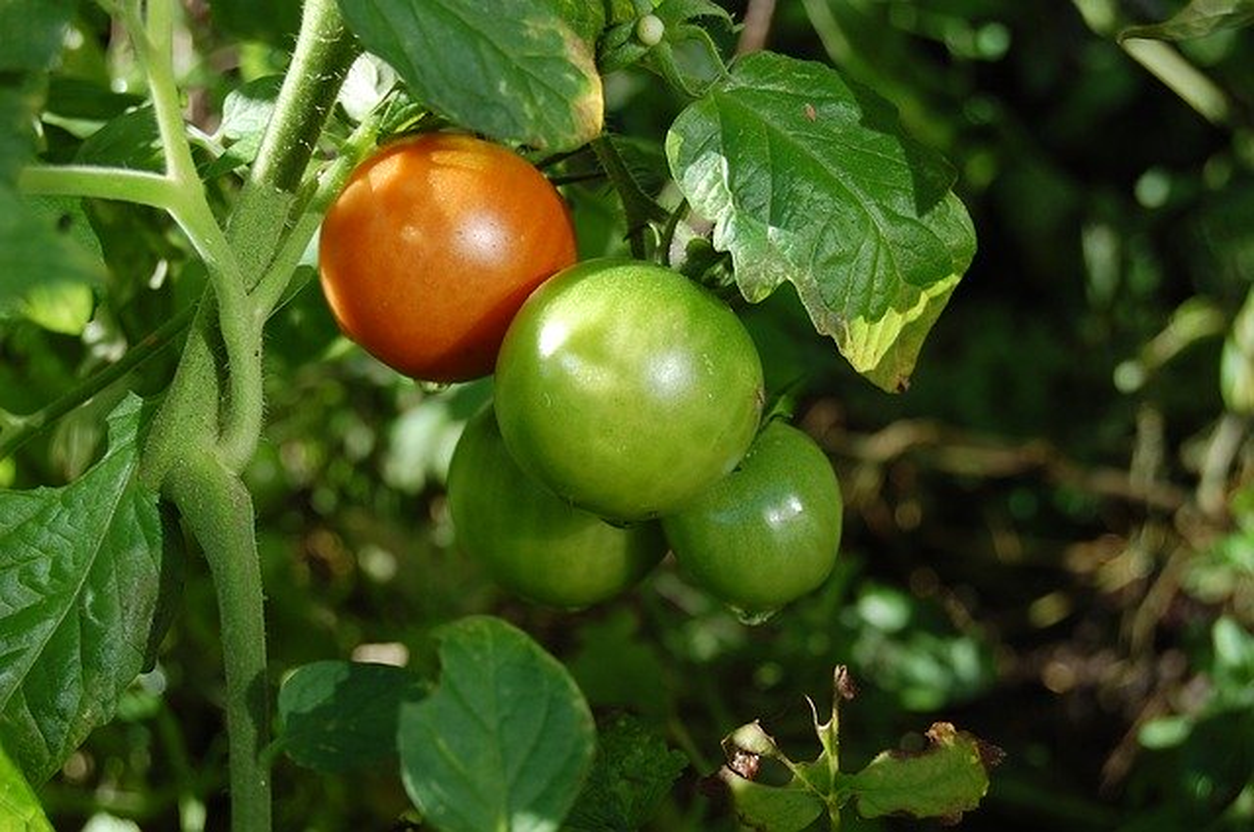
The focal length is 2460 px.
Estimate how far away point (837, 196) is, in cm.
55.6
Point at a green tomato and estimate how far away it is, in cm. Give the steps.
Location: (627, 388)
Edges: (502, 347), (755, 429)
Apparent span = √((755 − 502)² + (429 − 347)²) = 266 px
Real span ≈ 5.9 cm
Distance from the camera = focal length × real span / apparent span = 2460 × 5.9 / 266 = 54.6 cm
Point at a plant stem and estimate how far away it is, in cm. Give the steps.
Location: (629, 196)
Edges: (602, 136), (647, 257)
Apparent span = √((647 − 602)² + (257 − 136)²) = 129 px
Real span ≈ 3.2 cm
Distance from the camera = focal length × real span / apparent span = 2460 × 3.2 / 129 = 61.0 cm
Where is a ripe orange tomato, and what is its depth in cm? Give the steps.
Location: (439, 251)
Edges: (355, 339), (528, 163)
Apparent span = √((528 − 355)² + (339 − 163)²) = 247 px
Real span ≈ 5.8 cm
Distance from the camera = focal length × real span / apparent span = 2460 × 5.8 / 247 = 57.8 cm
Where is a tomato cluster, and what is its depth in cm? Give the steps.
Location: (575, 388)
Edges: (355, 177), (798, 596)
Apparent span = √((798 − 355)² + (596 − 177)²) = 610 px
Real span ≈ 14.2 cm
Distance from the camera = focal length × real span / apparent span = 2460 × 14.2 / 610 = 57.3 cm
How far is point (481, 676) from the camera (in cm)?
48.5
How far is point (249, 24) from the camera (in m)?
0.728
